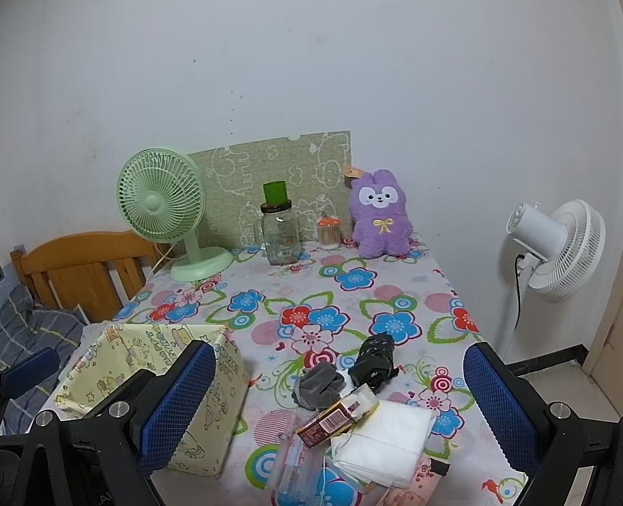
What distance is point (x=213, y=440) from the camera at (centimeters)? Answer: approximately 25.0 centimeters
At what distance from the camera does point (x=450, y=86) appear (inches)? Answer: approximately 25.3 inches
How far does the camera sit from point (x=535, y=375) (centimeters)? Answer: approximately 100.0 centimeters
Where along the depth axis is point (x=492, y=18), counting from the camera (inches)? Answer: approximately 21.2 inches
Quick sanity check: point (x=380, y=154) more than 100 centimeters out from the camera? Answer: no
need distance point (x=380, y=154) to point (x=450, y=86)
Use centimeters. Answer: approximately 26.8 centimeters
